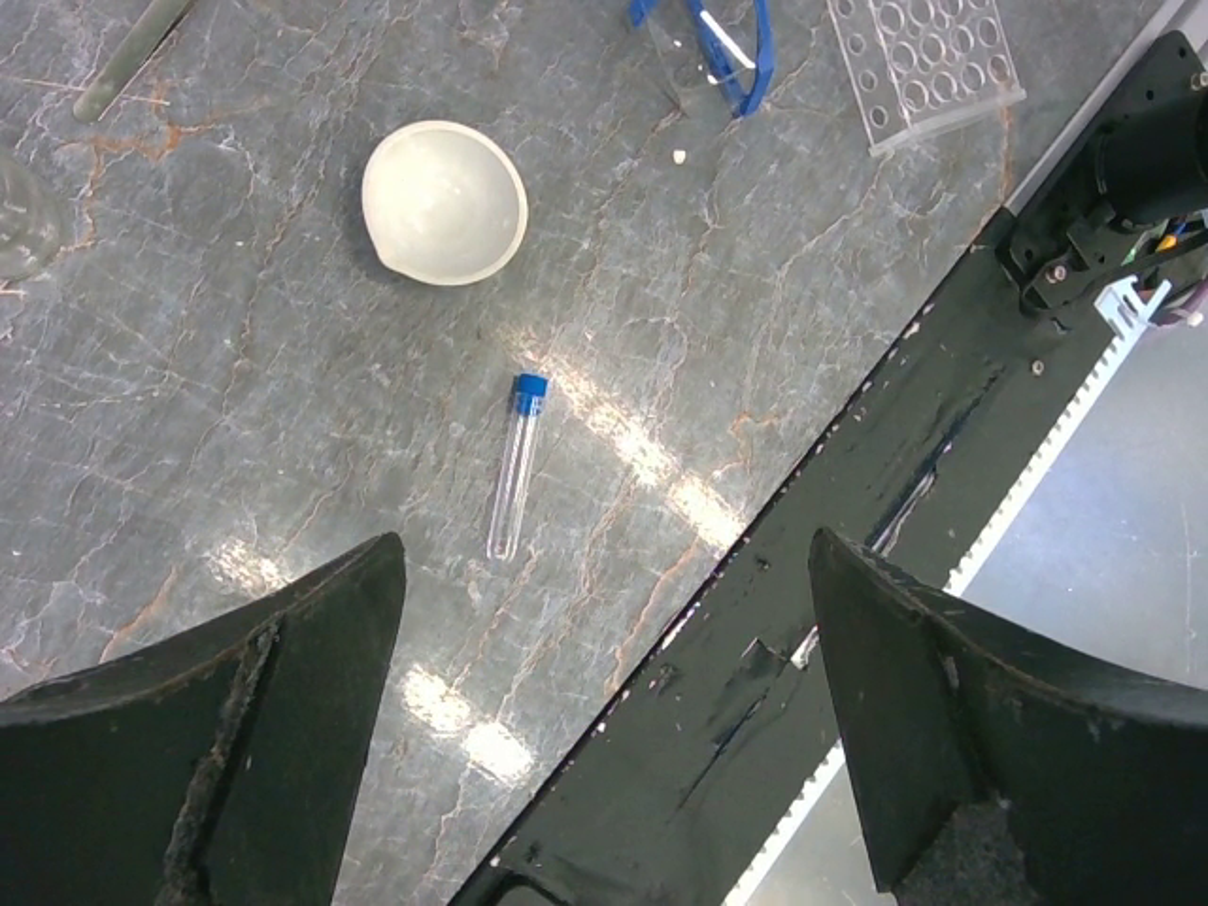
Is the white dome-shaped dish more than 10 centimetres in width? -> Nope.
